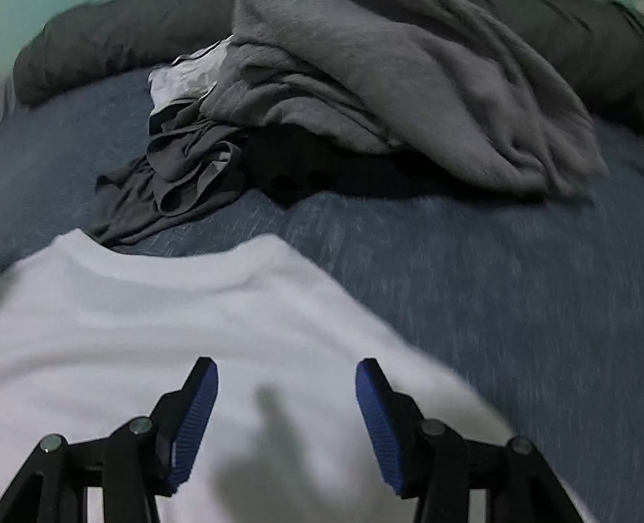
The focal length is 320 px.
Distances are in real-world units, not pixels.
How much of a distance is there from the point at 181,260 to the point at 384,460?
152mm

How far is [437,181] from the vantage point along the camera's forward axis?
22.6cm

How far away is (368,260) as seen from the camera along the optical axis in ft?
0.621

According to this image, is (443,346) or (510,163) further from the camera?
(510,163)

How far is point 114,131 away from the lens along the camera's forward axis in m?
0.307

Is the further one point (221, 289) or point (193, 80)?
point (193, 80)

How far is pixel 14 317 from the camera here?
143 millimetres

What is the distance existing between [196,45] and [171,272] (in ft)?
1.498

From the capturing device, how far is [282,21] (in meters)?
0.172

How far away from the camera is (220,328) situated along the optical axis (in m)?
0.148

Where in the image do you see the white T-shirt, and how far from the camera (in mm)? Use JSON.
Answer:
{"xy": [163, 343], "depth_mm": 143}

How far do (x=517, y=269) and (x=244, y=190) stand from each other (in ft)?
0.651

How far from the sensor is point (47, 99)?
47.9cm

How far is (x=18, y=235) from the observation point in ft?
0.702

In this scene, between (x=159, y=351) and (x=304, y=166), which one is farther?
(x=304, y=166)

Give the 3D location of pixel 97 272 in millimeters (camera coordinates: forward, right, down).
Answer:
(171, -146, 5)

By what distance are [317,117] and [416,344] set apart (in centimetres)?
16.4

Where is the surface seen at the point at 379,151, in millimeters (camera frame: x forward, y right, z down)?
(222, 43, -80)
